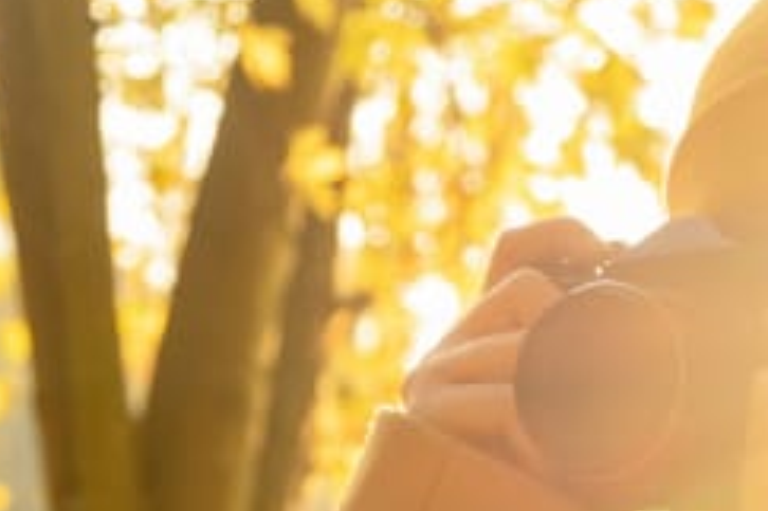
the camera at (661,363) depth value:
1.03m
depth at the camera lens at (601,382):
1.05m
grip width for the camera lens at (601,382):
0.07m
